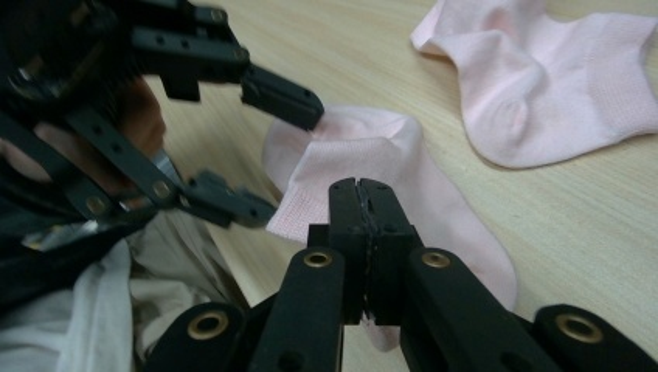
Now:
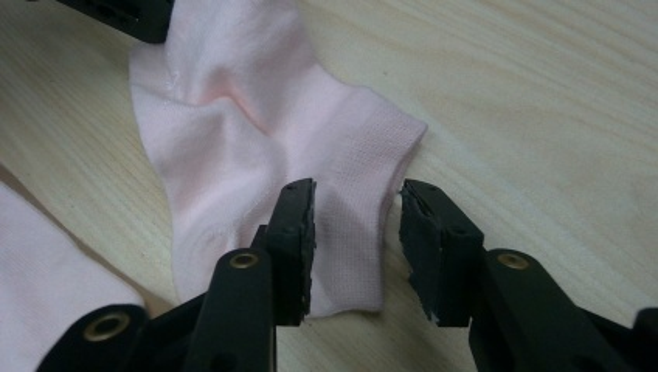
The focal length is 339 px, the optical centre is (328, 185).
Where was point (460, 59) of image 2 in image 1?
out of view
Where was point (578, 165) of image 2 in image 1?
out of view
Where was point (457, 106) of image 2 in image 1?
out of view
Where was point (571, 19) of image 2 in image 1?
out of view
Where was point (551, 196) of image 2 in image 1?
out of view
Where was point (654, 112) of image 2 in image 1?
out of view
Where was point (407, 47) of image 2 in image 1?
out of view
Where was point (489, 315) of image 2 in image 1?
on the gripper
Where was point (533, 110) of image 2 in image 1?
out of view
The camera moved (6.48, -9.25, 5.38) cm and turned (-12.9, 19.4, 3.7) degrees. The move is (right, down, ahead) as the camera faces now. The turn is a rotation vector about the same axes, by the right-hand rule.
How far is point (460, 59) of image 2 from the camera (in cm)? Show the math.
Same point in image 1: out of view, so can't triangulate
Depth by eye ≈ 13.1 cm
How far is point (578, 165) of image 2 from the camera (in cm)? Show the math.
Same point in image 1: out of view, so can't triangulate
Depth by eye ≈ 11.5 cm
